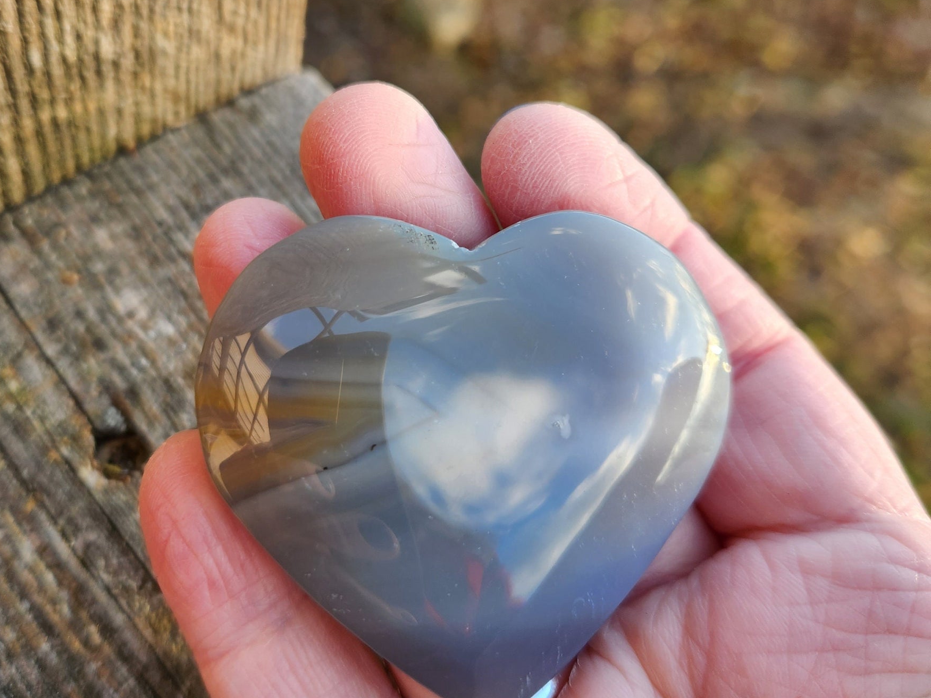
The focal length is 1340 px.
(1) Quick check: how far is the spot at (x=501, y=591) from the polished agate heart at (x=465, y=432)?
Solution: 1.8 cm
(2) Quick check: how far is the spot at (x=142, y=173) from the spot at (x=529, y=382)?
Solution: 7.0 cm
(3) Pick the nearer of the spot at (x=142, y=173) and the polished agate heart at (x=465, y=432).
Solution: the polished agate heart at (x=465, y=432)
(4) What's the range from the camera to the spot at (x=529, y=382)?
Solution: 14.7 cm
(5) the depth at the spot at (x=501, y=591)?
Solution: 14.6 cm
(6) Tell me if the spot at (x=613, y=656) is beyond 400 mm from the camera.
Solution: no
